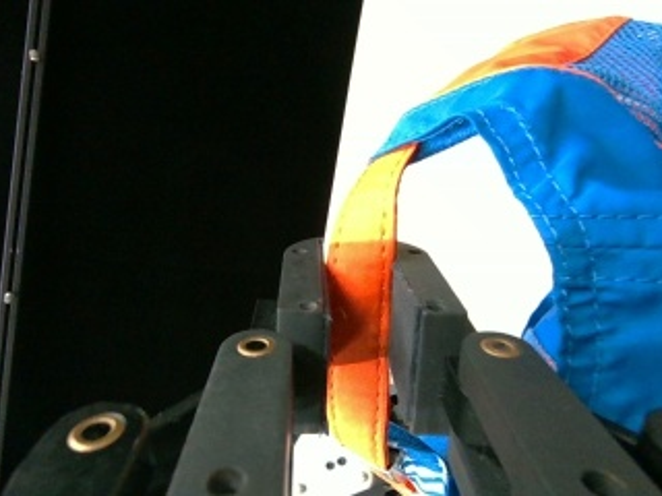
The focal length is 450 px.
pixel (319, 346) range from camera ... 0.078 meters
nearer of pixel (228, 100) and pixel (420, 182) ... Pixel (420, 182)
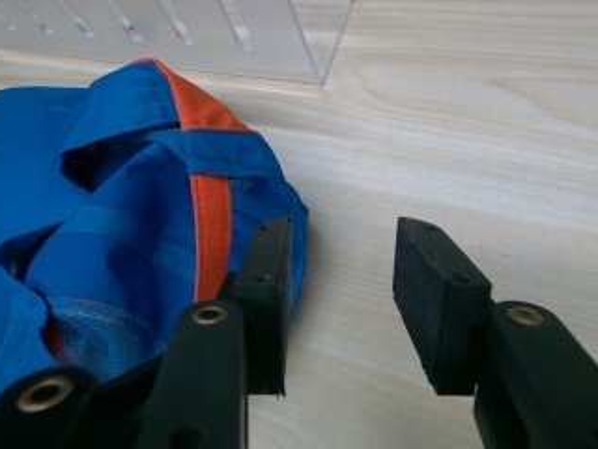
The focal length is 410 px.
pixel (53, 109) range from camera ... 0.223 meters
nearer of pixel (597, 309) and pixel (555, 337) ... Pixel (555, 337)
